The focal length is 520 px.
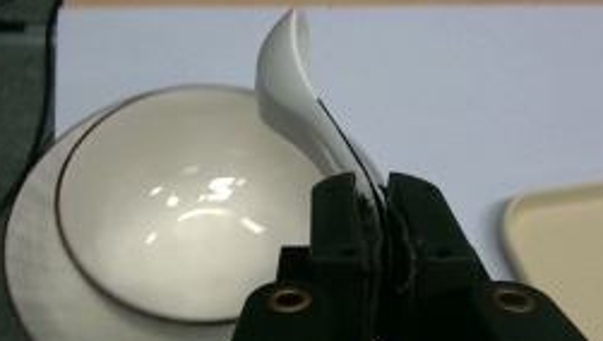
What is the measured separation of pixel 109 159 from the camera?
0.737 feet

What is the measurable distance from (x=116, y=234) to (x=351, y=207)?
6.32 inches

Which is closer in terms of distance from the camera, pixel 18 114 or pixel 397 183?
pixel 397 183

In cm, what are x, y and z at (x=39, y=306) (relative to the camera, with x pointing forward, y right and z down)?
(21.7, -10.9, 5.7)

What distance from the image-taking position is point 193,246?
0.253m

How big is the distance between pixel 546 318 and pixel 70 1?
43.1 centimetres

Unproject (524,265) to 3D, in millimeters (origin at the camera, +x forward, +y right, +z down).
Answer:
(291, 128, 54)

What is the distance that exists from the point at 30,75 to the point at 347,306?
1.259 m

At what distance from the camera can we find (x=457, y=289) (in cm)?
7.7

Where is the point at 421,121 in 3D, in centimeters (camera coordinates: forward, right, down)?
(35.6, 8.2, -3.3)

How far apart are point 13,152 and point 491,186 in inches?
38.75

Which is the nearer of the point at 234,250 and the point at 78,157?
the point at 78,157

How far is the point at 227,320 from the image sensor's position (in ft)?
0.620

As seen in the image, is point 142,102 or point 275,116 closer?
point 275,116

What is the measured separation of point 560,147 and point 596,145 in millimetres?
31

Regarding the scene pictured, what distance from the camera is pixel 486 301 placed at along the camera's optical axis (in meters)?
0.071

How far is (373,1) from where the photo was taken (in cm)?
47.2

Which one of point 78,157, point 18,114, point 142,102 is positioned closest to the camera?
point 78,157

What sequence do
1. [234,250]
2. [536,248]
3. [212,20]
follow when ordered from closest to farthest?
1. [234,250]
2. [536,248]
3. [212,20]

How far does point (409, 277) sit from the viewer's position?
0.259ft

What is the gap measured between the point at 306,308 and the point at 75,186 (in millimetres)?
165

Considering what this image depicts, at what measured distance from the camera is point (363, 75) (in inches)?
14.81

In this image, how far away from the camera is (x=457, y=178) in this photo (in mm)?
328
